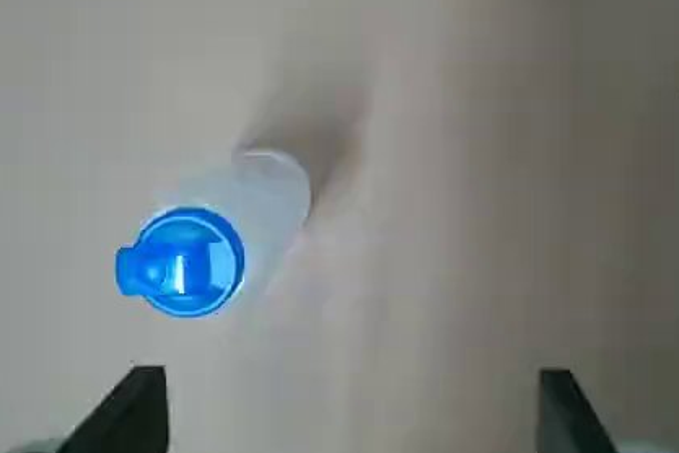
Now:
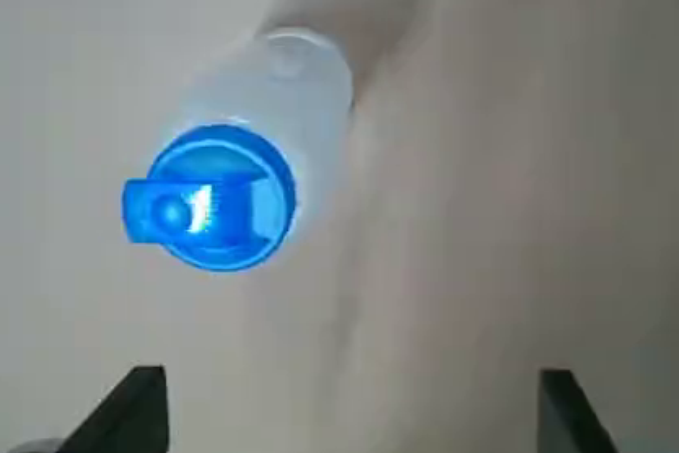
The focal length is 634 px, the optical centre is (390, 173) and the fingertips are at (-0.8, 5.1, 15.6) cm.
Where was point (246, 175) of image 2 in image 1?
[205, 240]
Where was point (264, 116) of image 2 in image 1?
[228, 204]
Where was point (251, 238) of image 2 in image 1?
[210, 289]
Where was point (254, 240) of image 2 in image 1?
[212, 290]
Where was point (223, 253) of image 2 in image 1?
[190, 302]
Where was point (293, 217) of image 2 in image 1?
[244, 271]
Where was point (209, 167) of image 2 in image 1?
[180, 236]
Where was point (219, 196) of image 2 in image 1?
[186, 258]
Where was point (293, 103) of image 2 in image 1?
[251, 195]
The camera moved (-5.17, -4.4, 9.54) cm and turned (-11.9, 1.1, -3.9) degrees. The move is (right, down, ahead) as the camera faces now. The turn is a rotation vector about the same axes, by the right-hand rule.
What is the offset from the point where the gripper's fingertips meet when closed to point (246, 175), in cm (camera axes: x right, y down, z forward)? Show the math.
Same point in image 1: (205, 240)
Lens distortion: small
Corrected for the turn = (205, 240) rotated by (11.9, -1.1, 3.9) degrees = (192, 95)
Disparity in y = 95 − 175 = -80 px
Pixels from centre = 95 − 173 = -78 px
Depth = (focal length × move down − pixels from centre × move ahead) / disparity = (634 × (-4.4) − (-78) × 9.54) / (-80) = (-2789.6 − (-744.12)) / (-80) = -2045.48 / (-80) = 25.6 cm
Right of the camera = (x − centre x) × depth / focal length = (246 − 390) × 25.6 / 634 = -5.8 cm
Down from the camera = (y − centre y) × depth / focal length = (175 − 173) × 25.6 / 634 = 0.1 cm
From the fingertips = (right, down, depth) − fingertips = (-5.8, 0.1, 25.6) − (-0.8, 5.1, 15.6) = (-5.0, -5.0, 10.0) cm
Is that point where the fingertips would close? no
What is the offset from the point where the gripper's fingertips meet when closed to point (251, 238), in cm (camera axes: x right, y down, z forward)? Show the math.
Same point in image 1: (210, 289)
Lens distortion: small
Corrected for the turn = (210, 289) rotated by (11.9, -1.1, 3.9) degrees = (196, 144)
Disparity in y = 144 − 238 = -94 px
Pixels from centre = 144 − 173 = -29 px
Depth = (focal length × move down − pixels from centre × move ahead) / disparity = (634 × (-4.4) − (-29) × 9.54) / (-94) = (-2789.6 − (-276.66)) / (-94) = -2512.94 / (-94) = 26.7 cm
Right of the camera = (x − centre x) × depth / focal length = (251 − 390) × 26.7 / 634 = -5.9 cm
Down from the camera = (y − centre y) × depth / focal length = (238 − 173) × 26.7 / 634 = 2.7 cm
From the fingertips = (right, down, depth) − fingertips = (-5.9, 2.7, 26.7) − (-0.8, 5.1, 15.6) = (-5.1, -2.4, 11.1) cm
Is that point where the fingertips would close? no
